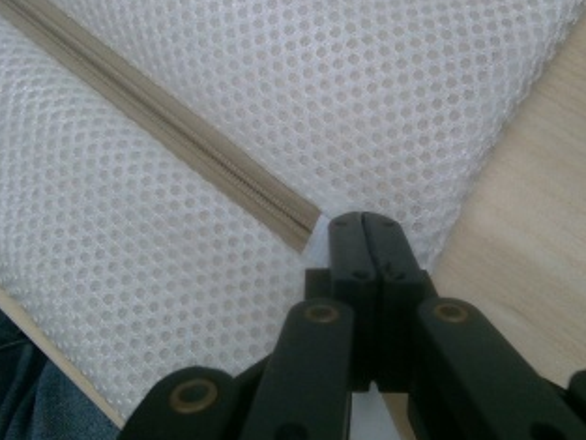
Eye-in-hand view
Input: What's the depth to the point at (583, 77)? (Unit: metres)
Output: 0.102 m or so.
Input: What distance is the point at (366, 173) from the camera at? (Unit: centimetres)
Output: It's about 9.4 cm away.
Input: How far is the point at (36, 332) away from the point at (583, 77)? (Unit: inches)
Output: Just about 6.3 in.
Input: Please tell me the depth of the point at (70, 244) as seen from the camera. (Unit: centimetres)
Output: Estimated at 10.7 cm.
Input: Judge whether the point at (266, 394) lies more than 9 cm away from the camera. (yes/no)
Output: No
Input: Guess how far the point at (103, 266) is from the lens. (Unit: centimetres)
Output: About 10.4 cm.
